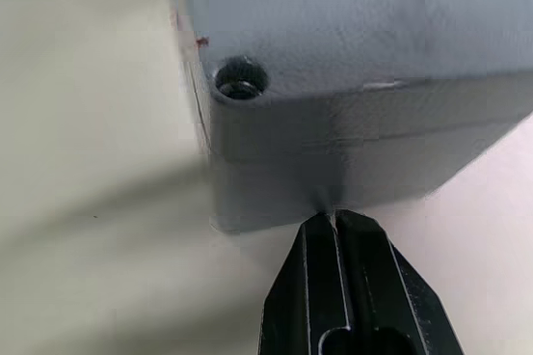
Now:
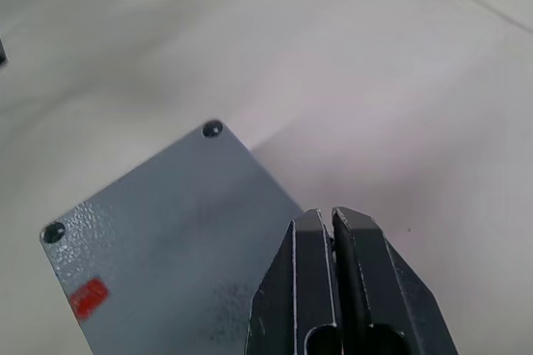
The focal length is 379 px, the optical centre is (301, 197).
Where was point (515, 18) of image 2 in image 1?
out of view
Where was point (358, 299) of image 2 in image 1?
on the gripper
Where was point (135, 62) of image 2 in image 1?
out of view
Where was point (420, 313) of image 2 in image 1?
on the gripper
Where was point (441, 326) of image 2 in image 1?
on the gripper
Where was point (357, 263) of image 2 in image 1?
on the gripper
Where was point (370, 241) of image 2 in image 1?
on the gripper
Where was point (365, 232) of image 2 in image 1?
on the gripper
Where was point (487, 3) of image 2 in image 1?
out of view
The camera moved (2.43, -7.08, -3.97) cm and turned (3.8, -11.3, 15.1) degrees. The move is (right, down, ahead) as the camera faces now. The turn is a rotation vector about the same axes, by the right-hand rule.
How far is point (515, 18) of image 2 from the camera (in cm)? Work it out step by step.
Match in image 1: out of view, so can't triangulate
Depth ~ 21.3 cm
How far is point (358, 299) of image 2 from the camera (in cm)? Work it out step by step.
Match in image 1: it moves with the camera, so can't triangulate
Depth ~ 6.5 cm
